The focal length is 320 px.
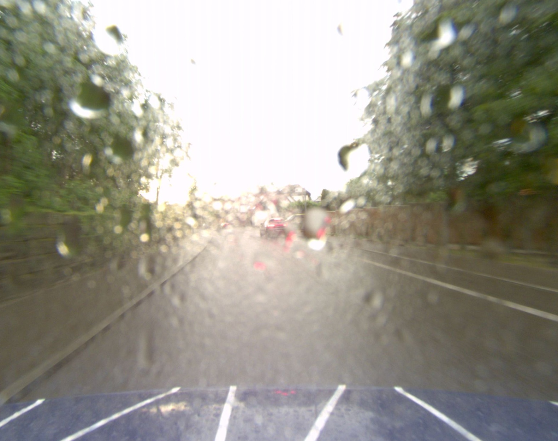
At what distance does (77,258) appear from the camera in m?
8.20

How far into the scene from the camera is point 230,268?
1101 centimetres

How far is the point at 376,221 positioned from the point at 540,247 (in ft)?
28.0

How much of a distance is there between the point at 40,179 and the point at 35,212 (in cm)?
87

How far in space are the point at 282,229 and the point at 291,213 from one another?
2022cm

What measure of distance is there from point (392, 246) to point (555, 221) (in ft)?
18.9

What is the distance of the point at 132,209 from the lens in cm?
1504

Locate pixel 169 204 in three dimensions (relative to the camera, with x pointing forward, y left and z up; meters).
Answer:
(22.98, 8.25, 1.17)

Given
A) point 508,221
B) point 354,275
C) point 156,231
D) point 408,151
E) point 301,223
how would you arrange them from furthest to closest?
point 301,223 → point 156,231 → point 408,151 → point 508,221 → point 354,275

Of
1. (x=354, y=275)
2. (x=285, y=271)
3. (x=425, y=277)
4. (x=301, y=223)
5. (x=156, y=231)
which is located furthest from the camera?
(x=301, y=223)

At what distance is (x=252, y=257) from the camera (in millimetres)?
13749

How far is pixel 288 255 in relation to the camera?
14.6m

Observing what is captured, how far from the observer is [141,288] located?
24.1 feet

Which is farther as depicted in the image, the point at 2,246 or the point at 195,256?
the point at 195,256

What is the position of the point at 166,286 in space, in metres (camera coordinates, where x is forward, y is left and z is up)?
(7.70, 2.86, -1.64)

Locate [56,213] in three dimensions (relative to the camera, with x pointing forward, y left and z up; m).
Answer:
(8.41, 6.42, 0.18)

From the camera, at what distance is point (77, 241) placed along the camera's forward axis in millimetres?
8596

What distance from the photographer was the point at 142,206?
1559 centimetres

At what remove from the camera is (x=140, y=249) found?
13833mm

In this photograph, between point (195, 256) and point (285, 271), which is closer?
point (285, 271)

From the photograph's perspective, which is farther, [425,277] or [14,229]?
[425,277]

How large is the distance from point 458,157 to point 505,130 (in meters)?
2.67

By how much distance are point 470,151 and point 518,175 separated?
4.84ft
